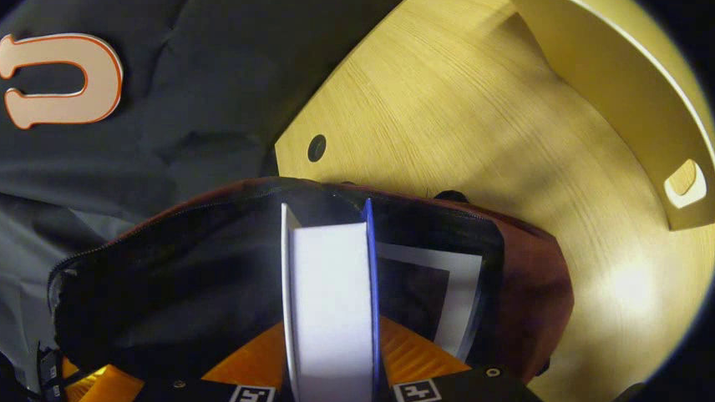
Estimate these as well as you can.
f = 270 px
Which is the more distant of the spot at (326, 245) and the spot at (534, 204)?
the spot at (534, 204)
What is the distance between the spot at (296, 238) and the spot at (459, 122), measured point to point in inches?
around 10.0 in
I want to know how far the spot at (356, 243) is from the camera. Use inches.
around 4.8 in
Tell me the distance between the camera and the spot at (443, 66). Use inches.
around 12.0 in
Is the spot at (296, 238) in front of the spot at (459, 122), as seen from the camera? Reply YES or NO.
YES
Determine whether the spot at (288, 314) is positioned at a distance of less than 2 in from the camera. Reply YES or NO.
NO
